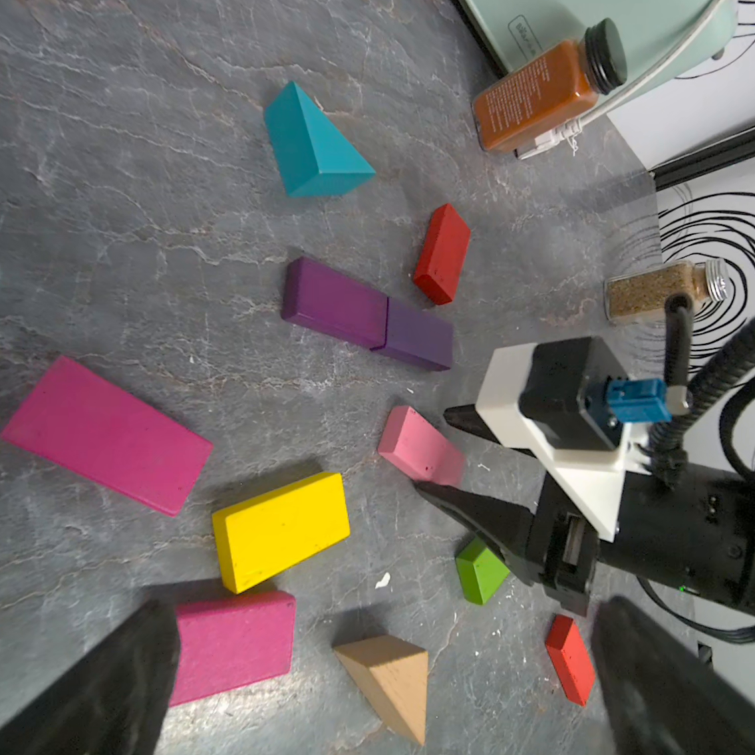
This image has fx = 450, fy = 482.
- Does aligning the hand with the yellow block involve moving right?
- Nope.
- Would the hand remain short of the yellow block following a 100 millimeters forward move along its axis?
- Nope.
